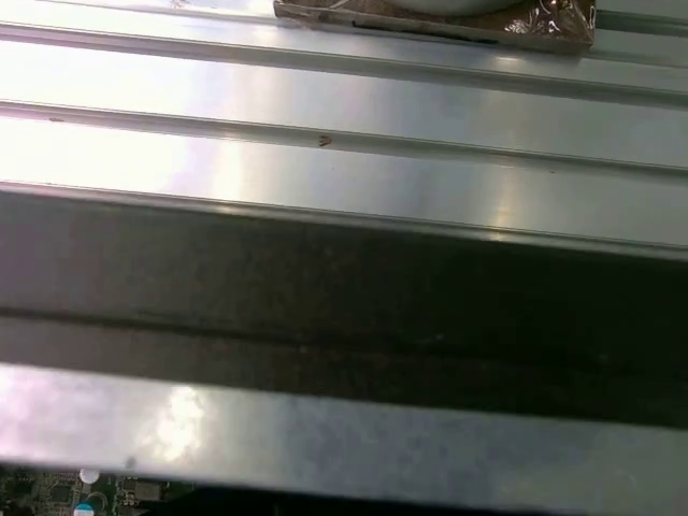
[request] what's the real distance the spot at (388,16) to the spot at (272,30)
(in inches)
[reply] Measured in 3D, the distance from the spot at (388,16) to the spot at (272,30) is 2.3 inches.
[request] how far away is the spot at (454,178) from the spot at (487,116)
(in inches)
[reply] The straight-line distance between the spot at (487,116) and the spot at (454,178) is 1.4 inches.
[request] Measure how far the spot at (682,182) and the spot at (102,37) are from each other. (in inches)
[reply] The 3D distance between the spot at (682,182) and the spot at (102,37) comes to 11.9 inches.
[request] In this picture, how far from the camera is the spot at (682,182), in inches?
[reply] The spot at (682,182) sits 8.4 inches from the camera.
